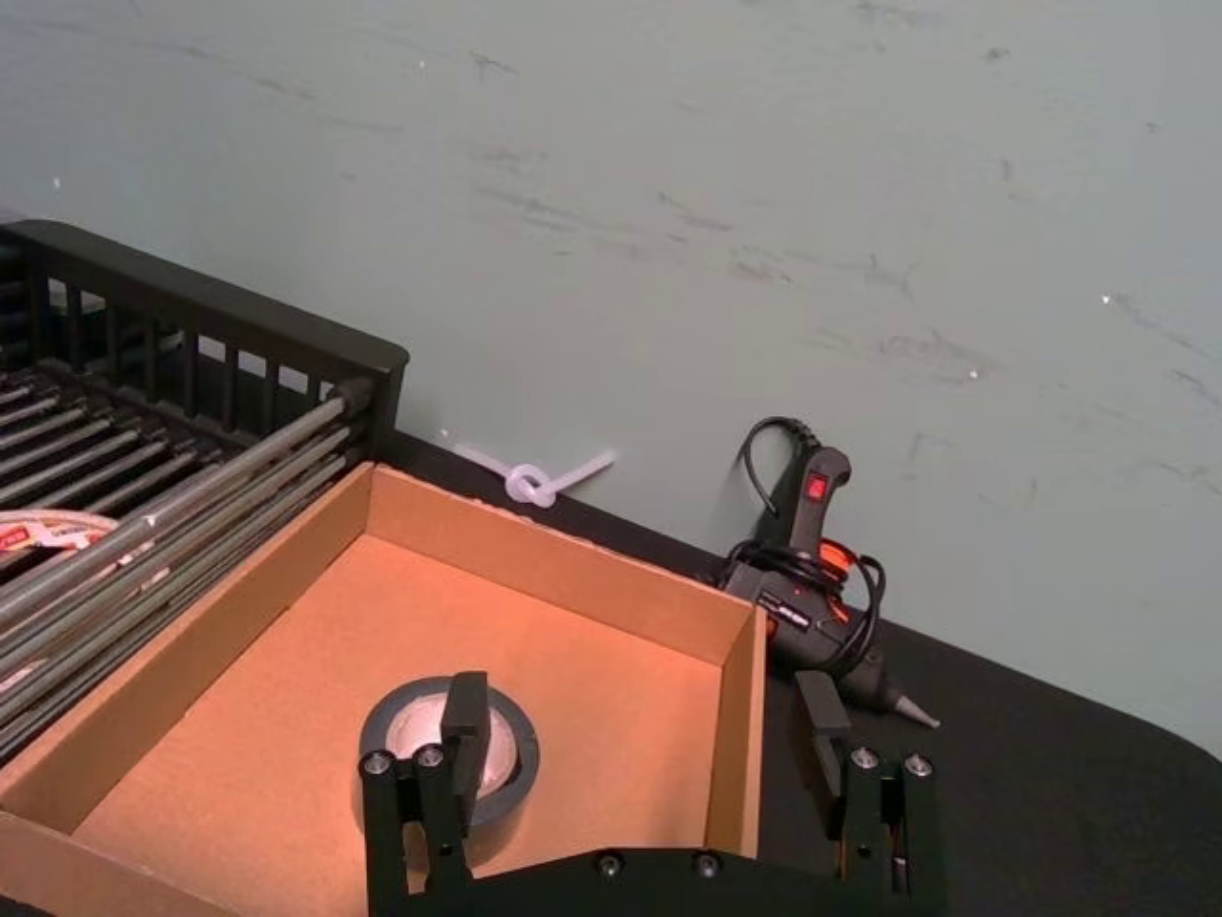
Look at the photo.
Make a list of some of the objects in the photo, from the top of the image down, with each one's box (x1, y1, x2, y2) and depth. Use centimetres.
- metal rod: [0, 397, 346, 629], 23.9 cm
- metal rod: [0, 428, 348, 678], 20.3 cm
- metal rod: [0, 430, 139, 508], 32.6 cm
- metal rod: [40, 439, 168, 508], 32.1 cm
- white plastic clip: [454, 443, 617, 508], 43.8 cm
- metal rod: [84, 449, 199, 516], 32.4 cm
- cardboard box: [0, 466, 764, 917], 24.5 cm
- gray tape roll: [359, 676, 540, 869], 22.8 cm

